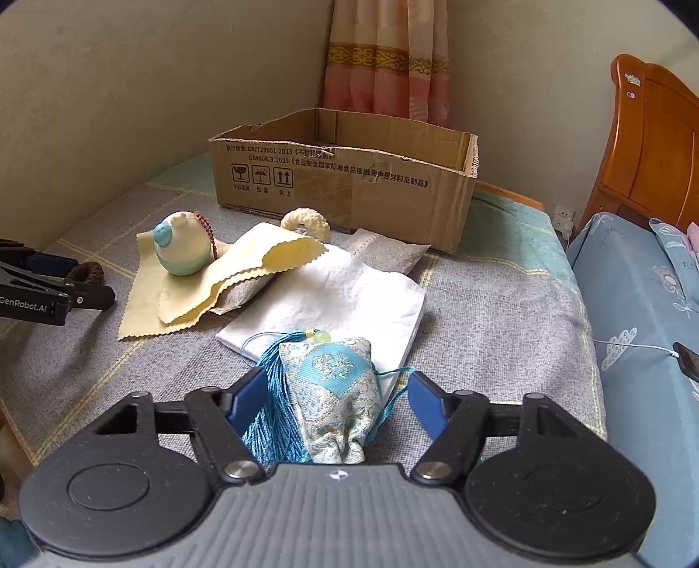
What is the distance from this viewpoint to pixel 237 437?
69 millimetres

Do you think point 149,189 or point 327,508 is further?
point 149,189

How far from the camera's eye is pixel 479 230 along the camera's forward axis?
313mm

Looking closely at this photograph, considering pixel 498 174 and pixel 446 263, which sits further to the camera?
pixel 498 174

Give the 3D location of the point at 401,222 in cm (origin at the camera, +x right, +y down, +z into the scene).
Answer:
(5.3, -6.5, 26.5)

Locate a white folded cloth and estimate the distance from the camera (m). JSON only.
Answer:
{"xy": [341, 293], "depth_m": 0.208}

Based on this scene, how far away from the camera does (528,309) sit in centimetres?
21.9

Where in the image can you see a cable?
(644, 347)

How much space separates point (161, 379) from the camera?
16.7cm

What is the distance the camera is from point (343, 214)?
282 mm

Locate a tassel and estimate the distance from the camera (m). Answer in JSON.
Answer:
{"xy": [278, 409], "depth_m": 0.154}

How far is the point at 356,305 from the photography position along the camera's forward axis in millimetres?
205

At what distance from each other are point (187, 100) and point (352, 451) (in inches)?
21.63

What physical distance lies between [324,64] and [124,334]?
34.53 inches

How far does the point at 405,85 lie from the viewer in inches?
27.77

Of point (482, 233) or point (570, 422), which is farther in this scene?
point (482, 233)

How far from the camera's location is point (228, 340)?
0.184 metres

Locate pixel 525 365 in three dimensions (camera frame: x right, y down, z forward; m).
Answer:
(0.121, 0.042, 0.184)

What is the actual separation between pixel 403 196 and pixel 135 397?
0.233 m

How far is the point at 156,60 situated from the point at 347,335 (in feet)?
1.569
